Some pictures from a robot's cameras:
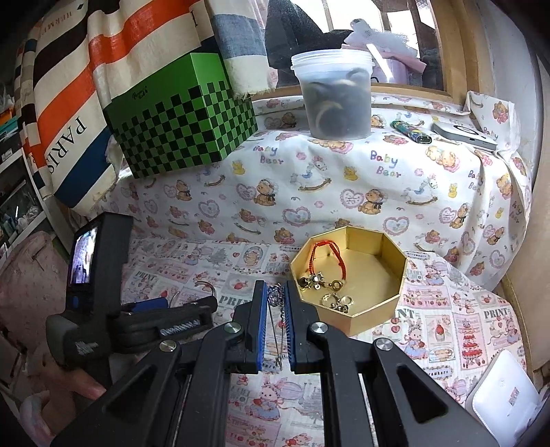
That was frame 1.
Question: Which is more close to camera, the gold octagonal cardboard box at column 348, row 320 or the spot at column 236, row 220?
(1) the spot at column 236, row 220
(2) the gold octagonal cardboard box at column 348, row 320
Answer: (2) the gold octagonal cardboard box at column 348, row 320

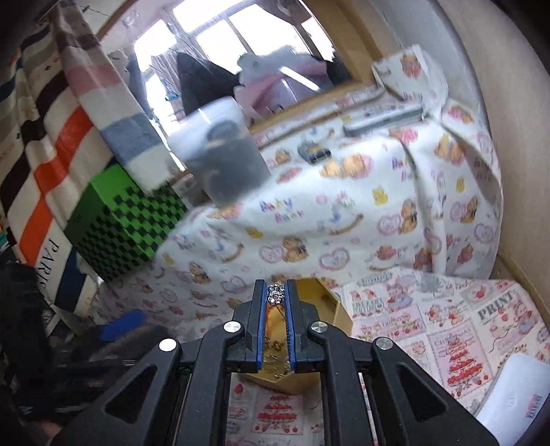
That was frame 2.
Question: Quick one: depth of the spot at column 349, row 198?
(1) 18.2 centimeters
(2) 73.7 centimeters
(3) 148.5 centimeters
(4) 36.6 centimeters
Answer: (1) 18.2 centimeters

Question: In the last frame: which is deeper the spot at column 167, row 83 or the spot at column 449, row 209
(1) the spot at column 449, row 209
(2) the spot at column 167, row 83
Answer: (2) the spot at column 167, row 83

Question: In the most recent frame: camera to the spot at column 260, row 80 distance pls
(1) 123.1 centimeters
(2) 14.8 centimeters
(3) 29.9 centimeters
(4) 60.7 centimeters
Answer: (3) 29.9 centimeters

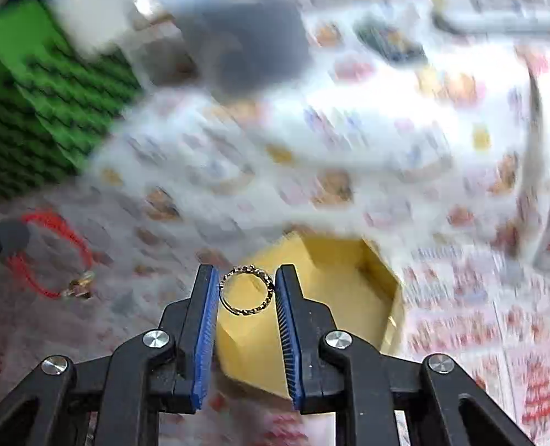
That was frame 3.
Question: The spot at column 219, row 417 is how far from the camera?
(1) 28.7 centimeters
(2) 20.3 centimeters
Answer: (2) 20.3 centimeters

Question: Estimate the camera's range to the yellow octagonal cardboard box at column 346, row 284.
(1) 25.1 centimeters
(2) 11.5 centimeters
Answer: (1) 25.1 centimeters

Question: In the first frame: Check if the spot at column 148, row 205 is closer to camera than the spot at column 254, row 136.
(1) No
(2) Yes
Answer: (1) No

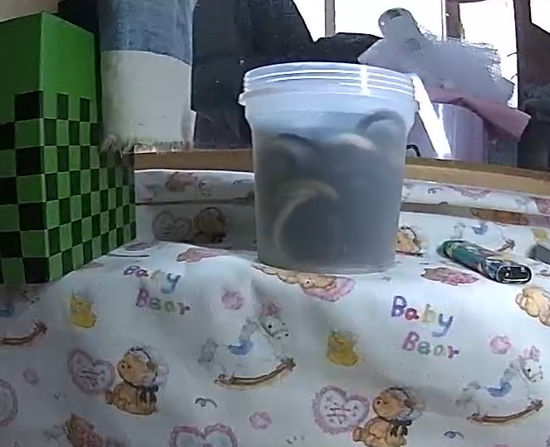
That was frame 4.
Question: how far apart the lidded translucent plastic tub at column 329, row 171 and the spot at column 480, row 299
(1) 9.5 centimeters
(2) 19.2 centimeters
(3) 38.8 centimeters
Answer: (1) 9.5 centimeters

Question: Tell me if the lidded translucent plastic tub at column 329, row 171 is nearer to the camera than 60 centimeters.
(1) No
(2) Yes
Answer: (2) Yes

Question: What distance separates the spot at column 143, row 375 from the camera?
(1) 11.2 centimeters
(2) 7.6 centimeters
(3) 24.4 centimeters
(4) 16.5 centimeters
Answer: (3) 24.4 centimeters

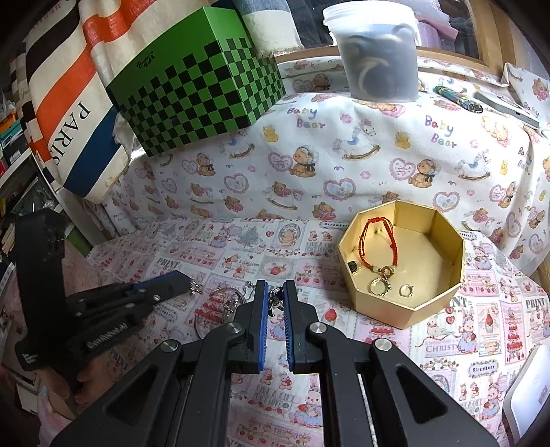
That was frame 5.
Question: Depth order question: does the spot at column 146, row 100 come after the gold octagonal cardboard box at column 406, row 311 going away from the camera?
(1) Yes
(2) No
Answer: (1) Yes

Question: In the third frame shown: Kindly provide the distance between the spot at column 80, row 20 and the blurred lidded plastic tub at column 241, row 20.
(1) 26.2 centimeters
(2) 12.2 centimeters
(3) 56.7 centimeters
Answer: (2) 12.2 centimeters

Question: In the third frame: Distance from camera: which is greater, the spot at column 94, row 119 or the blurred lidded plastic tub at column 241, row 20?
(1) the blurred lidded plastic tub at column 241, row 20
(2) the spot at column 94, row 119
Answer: (2) the spot at column 94, row 119

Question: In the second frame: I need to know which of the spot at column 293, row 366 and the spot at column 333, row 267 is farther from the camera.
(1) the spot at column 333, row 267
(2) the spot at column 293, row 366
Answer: (1) the spot at column 333, row 267

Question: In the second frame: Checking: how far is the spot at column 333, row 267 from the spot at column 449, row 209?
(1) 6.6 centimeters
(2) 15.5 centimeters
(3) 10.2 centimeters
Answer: (2) 15.5 centimeters

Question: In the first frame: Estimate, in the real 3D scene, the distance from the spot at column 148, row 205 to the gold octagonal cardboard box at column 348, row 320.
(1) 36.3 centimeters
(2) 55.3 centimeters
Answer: (1) 36.3 centimeters

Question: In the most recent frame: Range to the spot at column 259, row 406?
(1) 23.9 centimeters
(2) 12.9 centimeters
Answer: (2) 12.9 centimeters

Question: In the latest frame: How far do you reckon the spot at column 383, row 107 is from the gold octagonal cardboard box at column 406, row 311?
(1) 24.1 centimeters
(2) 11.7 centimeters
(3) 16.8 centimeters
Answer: (3) 16.8 centimeters

